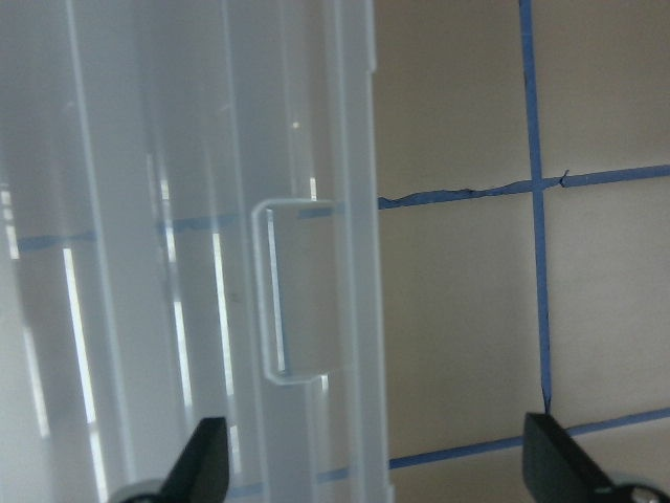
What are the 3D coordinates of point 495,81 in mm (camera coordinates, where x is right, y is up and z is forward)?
(143, 153, 439)

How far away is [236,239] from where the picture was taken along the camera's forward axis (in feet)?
1.420

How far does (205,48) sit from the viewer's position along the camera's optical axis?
1.324 feet

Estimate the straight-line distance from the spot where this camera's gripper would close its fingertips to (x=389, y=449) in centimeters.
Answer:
35.5

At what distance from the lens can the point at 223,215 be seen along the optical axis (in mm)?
429

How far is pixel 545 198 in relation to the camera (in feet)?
1.515

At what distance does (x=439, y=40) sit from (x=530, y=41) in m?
0.084

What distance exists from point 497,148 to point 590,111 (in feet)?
0.314

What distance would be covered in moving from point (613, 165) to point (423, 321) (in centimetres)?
23.5

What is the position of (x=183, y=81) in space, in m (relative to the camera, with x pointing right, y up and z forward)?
(-0.128, 0.142, 0.406)

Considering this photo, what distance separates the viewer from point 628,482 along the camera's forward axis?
0.517m

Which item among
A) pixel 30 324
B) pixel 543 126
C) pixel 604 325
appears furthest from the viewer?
pixel 604 325

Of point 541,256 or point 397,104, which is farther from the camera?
point 541,256

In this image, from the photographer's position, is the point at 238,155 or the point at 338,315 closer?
the point at 238,155

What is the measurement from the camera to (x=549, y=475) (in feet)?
0.420

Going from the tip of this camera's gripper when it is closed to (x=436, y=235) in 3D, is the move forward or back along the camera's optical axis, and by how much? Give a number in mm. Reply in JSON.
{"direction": "forward", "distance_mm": 295}

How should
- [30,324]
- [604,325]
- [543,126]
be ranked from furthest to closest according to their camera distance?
[604,325], [543,126], [30,324]

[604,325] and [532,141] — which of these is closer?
[532,141]

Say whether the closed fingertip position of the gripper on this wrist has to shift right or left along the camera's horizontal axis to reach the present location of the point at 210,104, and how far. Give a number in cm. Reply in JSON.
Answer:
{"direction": "left", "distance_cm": 11.9}

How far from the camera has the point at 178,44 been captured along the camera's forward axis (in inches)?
15.70

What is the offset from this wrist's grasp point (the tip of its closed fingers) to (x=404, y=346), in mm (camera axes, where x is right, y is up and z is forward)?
(53, -34, 308)

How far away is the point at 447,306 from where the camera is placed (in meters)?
0.467

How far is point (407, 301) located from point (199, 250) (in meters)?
0.197

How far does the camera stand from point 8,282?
1.306 feet

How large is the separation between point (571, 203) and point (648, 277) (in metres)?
0.116

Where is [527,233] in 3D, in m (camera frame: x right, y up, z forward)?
(0.181, 0.018, 0.465)

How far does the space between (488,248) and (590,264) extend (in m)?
0.108
